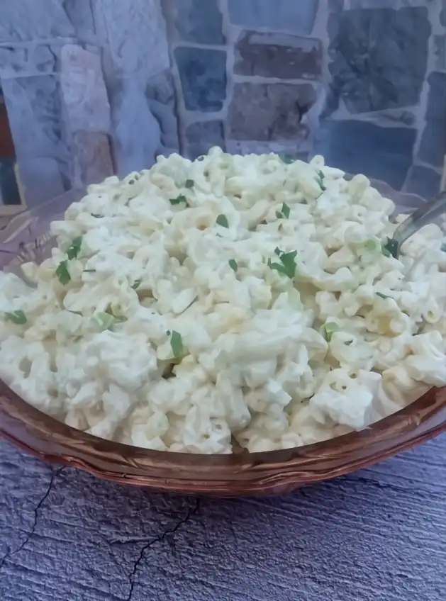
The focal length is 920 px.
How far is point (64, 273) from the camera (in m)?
0.56
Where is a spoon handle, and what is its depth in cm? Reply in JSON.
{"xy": [421, 218], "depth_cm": 56.1}
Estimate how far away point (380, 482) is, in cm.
54.2
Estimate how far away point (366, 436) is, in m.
0.48
